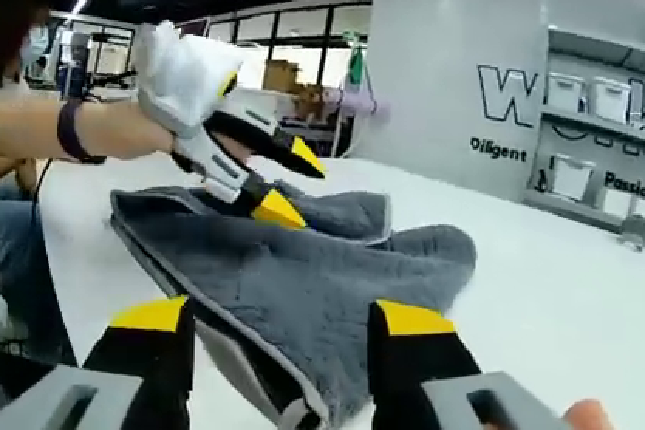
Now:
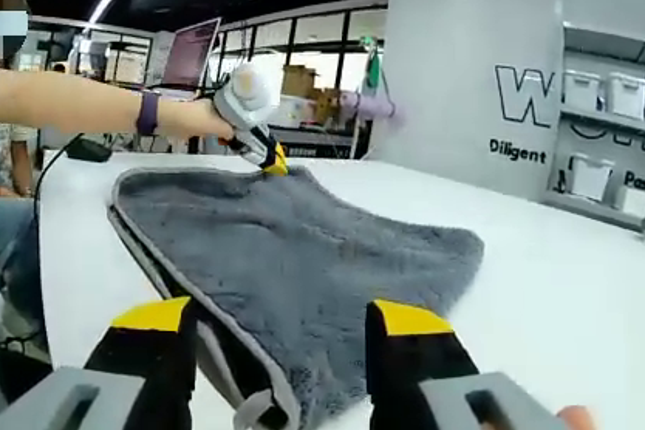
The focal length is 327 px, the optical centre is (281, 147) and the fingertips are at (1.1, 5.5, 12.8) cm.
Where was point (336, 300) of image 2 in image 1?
[341, 305]
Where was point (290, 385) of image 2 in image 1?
[314, 388]
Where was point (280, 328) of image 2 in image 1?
[294, 334]
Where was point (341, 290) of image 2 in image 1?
[341, 292]
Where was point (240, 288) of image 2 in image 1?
[249, 295]
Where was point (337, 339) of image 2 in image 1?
[347, 344]
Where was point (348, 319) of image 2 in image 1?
[354, 325]
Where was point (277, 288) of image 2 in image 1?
[280, 292]
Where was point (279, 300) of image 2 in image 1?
[285, 305]
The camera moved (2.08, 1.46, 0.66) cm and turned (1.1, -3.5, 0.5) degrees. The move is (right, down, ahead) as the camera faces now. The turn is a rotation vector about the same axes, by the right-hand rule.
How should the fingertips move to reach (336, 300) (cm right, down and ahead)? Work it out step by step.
In image 1: (341, 305)
Lens distortion: too large to triangulate
Depth by eye ≈ 21.4 cm
Right of the camera ≈ 3.9 cm
Down from the camera ≈ 11.0 cm
Offset = (right, down, depth) - fingertips = (3.9, 11.0, 21.4) - (1.1, 5.5, 12.8) = (2.8, 5.5, 8.6) cm
Is that point where the fingertips would close? no
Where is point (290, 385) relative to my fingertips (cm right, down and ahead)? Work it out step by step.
In image 1: (314, 388)
Lens distortion: too large to triangulate
Depth by eye ≈ 11.7 cm
Right of the camera ≈ 0.4 cm
Down from the camera ≈ 10.6 cm
Offset = (right, down, depth) - fingertips = (0.4, 10.6, 11.7) - (1.1, 5.5, 12.8) = (-0.7, 5.1, -1.1) cm
Is that point where the fingertips would close? no
